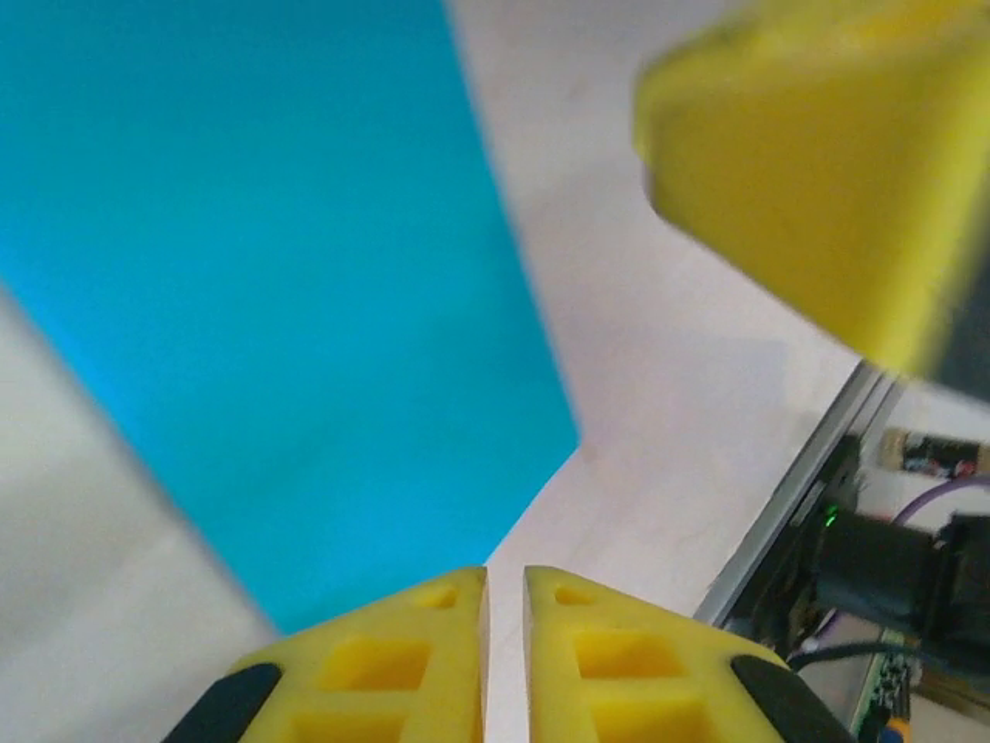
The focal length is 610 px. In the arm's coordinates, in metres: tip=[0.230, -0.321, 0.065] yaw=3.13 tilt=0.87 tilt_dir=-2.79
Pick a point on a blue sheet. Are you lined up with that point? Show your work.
Blue sheet: pixel (256, 236)
Going straight down, the gripper lands at: (327, 513)
Offset right in the picture: about -0.012 m
Offset up in the picture: about 0.056 m
Picture right, in the arm's axes = (cos(yaw), sin(yaw)) = (cos(3.13), sin(3.13)) = (-1.000, 0.012)
Picture up, in the arm's axes = (-sin(yaw), cos(yaw)) = (-0.012, -1.000)
Move = offset right * picture right + offset up * picture up = -0.012 * (-1.000, 0.012) + 0.056 * (-0.012, -1.000) = (0.011, -0.056) m
Target = tip + move = (0.230, -0.321) + (0.011, -0.056) = (0.241, -0.377) m
Length of the move = sqrt(0.011^2 + (-0.056)^2) = 0.057 m
Lined up (within 0.02 m)? 0.057 >= 0.02, so no
